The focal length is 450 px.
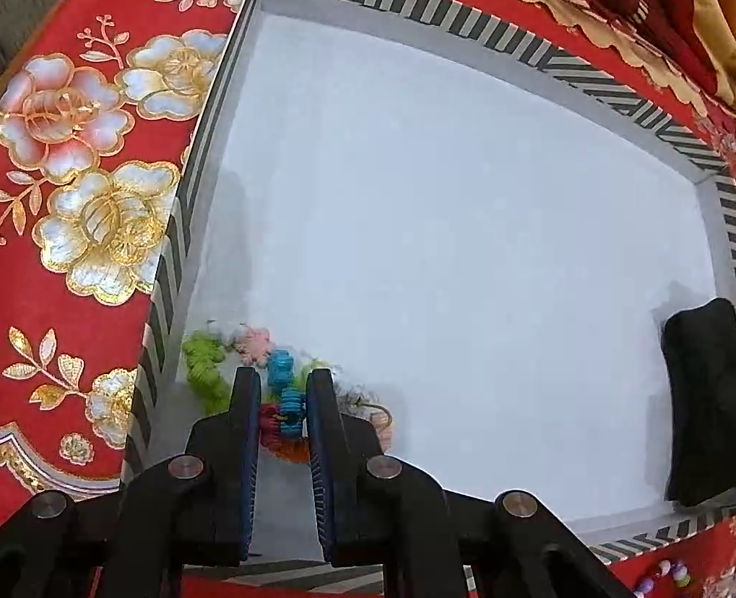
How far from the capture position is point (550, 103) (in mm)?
222

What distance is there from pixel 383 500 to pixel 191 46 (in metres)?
0.195

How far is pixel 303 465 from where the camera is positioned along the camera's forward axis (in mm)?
140

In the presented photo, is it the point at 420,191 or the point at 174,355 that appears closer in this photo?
the point at 174,355

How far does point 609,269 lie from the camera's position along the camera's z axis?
206 millimetres

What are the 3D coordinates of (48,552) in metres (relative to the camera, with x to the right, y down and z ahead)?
(-0.044, 0.039, 0.045)

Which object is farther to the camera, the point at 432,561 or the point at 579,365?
the point at 579,365

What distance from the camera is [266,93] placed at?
0.169 meters

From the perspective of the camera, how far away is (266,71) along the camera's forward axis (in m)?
0.171

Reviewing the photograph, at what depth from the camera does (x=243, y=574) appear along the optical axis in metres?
0.101

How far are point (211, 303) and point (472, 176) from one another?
12.3 centimetres

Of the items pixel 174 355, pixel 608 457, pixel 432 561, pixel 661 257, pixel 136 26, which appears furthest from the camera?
pixel 661 257

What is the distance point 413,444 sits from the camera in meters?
0.155

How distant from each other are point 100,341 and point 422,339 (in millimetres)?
115

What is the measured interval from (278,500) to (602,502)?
152 mm

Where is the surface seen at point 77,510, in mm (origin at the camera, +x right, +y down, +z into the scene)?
(-47, 37, 58)

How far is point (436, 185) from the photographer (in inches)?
7.19

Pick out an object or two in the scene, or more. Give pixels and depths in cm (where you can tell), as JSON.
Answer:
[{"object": "colourful beaded bracelet", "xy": [279, 370]}, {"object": "striped-rim tray", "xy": [171, 254], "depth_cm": 11.4}]
